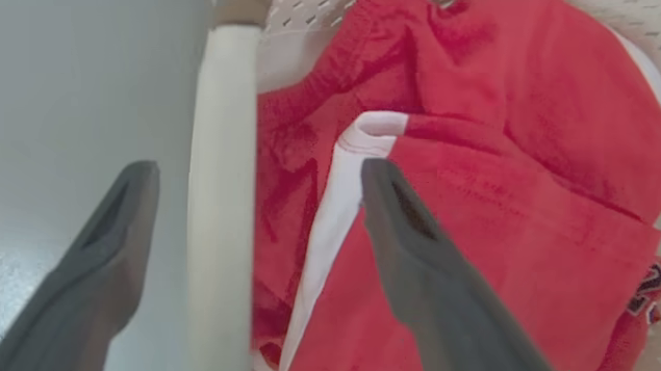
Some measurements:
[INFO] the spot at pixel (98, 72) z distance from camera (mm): 190
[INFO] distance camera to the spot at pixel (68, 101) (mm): 188
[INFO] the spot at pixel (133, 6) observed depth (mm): 196
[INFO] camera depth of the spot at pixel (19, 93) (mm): 183
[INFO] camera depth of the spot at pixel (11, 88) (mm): 182
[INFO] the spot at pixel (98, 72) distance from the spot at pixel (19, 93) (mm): 32
